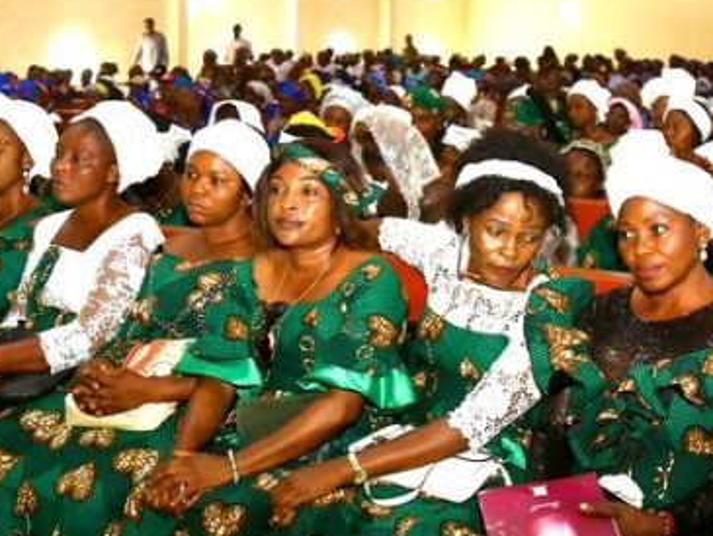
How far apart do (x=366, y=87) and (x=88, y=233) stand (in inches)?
344

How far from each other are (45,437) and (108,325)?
395 millimetres

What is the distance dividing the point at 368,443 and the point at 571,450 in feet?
1.50

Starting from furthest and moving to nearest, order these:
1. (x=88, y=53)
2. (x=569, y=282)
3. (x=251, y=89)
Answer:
(x=88, y=53), (x=251, y=89), (x=569, y=282)

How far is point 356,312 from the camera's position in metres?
3.09

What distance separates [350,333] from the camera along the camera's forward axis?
3086mm

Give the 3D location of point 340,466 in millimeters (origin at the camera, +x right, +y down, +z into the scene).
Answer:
(-30, 422, 2924)

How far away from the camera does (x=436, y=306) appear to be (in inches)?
124

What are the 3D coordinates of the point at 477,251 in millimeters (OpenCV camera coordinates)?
(280, -38, 3126)

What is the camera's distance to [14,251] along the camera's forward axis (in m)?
4.00

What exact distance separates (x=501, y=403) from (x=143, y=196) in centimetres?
304

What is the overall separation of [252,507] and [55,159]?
52.1 inches

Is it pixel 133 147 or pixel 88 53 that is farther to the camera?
pixel 88 53

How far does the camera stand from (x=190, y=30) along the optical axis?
74.5 feet

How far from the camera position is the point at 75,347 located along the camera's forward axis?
3642 mm

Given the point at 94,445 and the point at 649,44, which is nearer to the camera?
the point at 94,445

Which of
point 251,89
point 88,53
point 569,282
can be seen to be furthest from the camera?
point 88,53

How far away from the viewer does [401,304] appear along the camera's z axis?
3.13 m

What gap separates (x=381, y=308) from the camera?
10.2 feet

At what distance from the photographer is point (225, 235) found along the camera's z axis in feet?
11.8

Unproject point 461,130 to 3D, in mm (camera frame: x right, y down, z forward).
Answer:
(667, -863, 8535)

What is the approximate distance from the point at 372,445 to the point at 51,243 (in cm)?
136

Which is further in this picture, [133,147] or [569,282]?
[133,147]
